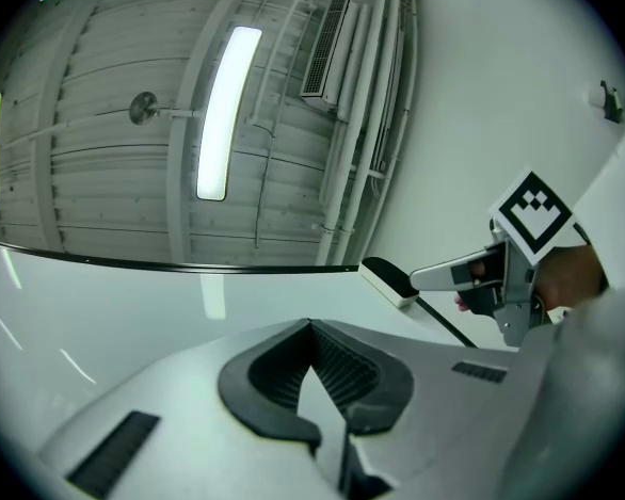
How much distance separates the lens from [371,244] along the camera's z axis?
1462 mm

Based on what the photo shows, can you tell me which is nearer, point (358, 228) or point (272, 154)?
point (272, 154)

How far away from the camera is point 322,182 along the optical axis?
141.0 cm

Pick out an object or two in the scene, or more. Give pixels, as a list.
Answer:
- eraser (389,279)

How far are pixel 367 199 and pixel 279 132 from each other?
38.43 inches

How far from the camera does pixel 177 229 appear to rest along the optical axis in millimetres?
967

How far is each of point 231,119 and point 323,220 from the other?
1.173m

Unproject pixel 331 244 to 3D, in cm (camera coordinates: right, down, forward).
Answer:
(16.6, -4.7, 142.1)

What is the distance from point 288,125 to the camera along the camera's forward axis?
43.18 inches

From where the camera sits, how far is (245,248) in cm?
145.8

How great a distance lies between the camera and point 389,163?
3.947 ft

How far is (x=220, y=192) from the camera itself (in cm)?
88.7

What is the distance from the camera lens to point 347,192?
125.0cm

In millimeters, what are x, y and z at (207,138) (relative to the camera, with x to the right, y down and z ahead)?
(-607, -646, 711)

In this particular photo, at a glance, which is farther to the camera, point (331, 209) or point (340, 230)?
point (340, 230)

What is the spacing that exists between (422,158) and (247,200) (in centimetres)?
146.9

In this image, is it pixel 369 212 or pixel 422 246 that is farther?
pixel 369 212

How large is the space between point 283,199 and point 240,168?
445 mm
